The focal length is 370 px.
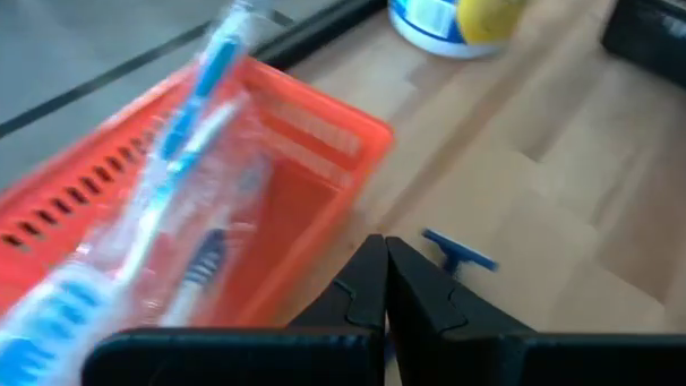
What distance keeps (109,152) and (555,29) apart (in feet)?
1.256

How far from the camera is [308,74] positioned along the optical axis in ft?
0.948

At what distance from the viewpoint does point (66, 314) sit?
9.8cm

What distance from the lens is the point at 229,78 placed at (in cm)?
19.1

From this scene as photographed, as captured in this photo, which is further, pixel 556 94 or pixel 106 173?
pixel 556 94

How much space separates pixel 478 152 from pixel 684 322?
14.3 centimetres

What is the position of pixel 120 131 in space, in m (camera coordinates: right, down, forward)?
(-0.111, -0.031, 0.184)

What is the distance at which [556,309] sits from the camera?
0.616ft

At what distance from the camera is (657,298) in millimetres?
193

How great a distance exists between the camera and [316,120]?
19.2 centimetres

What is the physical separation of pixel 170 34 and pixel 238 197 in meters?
2.161

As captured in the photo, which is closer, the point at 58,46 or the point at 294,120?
the point at 294,120

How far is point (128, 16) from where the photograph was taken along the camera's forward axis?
2050 mm

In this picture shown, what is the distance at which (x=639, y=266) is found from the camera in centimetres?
20.4

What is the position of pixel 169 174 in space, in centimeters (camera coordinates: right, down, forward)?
(-7.0, -0.7, 14.9)

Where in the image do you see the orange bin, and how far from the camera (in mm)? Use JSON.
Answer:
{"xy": [291, 136], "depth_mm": 207}

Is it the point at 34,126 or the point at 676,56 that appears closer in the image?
the point at 676,56

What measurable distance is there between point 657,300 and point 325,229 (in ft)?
0.611
